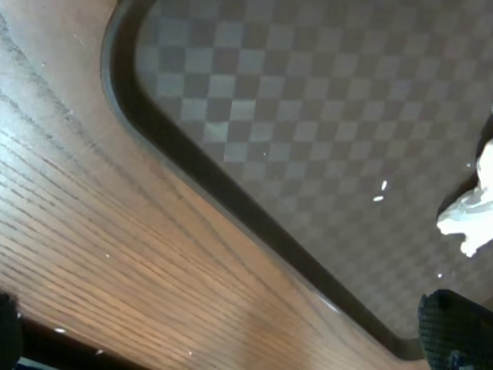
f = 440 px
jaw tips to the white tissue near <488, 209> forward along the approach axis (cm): 17.3
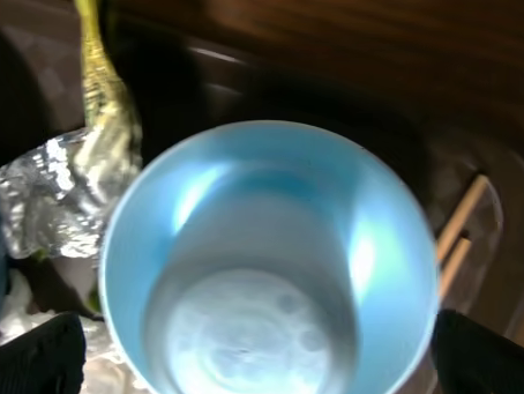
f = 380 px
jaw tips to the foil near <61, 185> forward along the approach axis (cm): 9.1
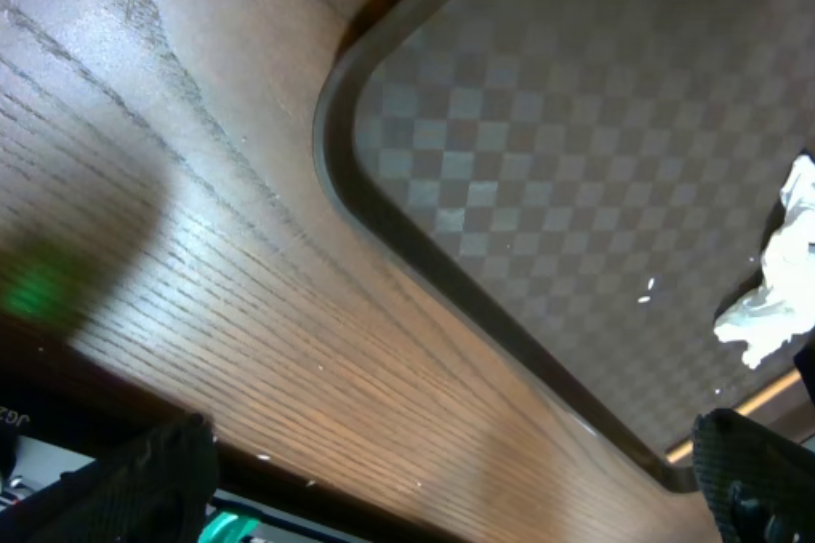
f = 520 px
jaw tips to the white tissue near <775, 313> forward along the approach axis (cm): 17.6
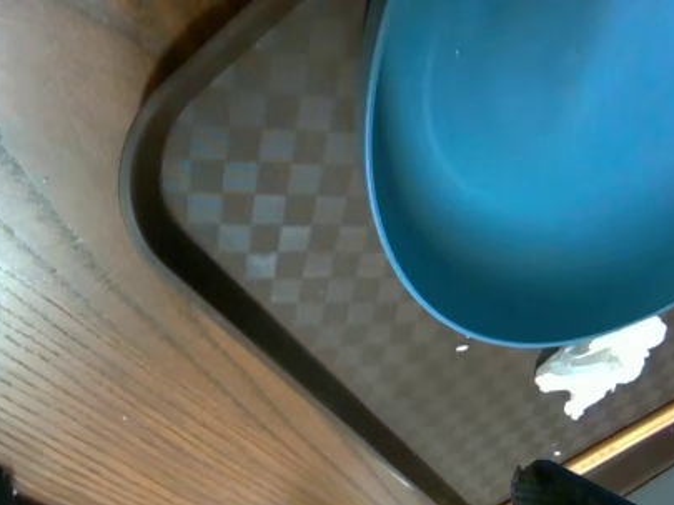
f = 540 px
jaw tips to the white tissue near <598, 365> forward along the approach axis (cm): 17.4
